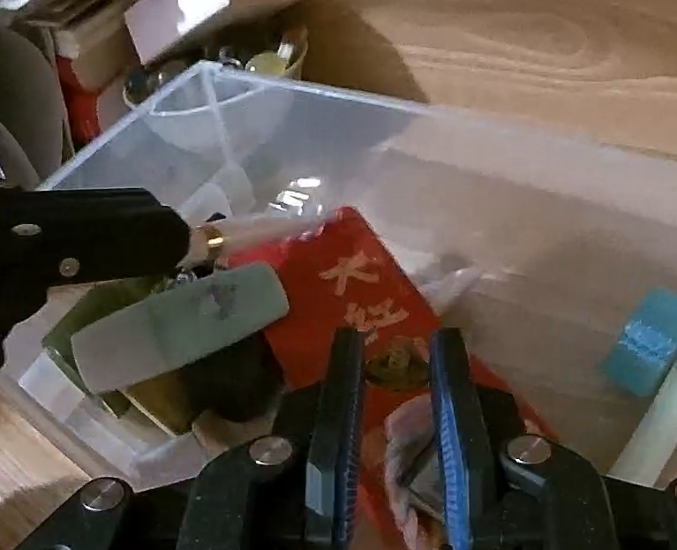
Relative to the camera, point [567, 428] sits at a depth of 176 mm.
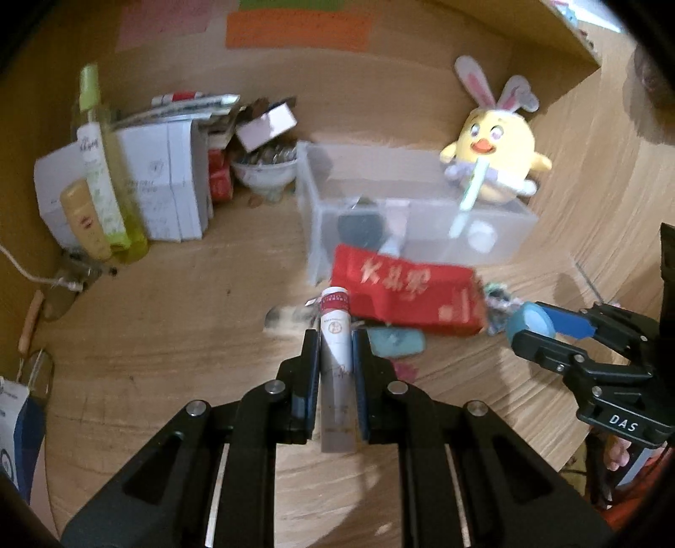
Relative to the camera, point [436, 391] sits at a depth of 163 mm.
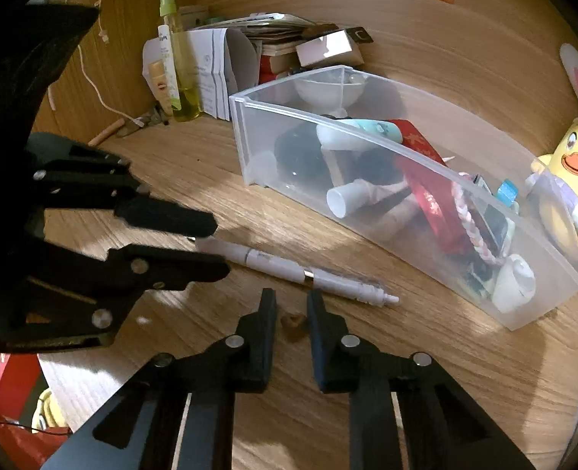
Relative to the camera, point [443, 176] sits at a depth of 87 mm.
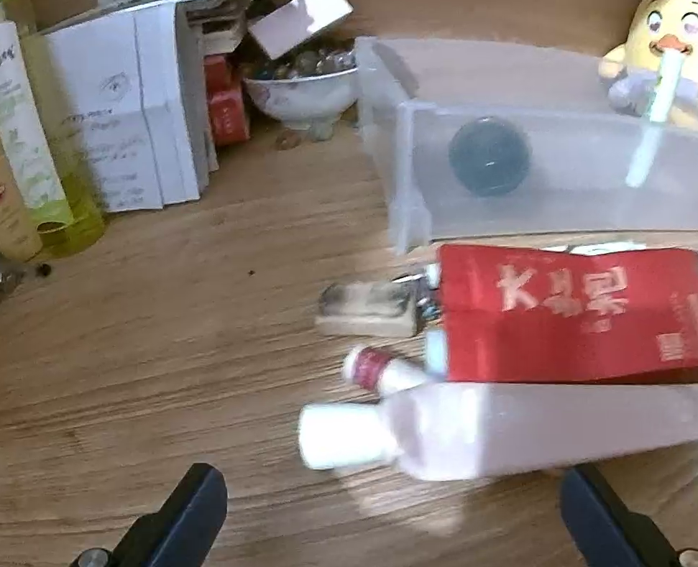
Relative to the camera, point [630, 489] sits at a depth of 117 mm.
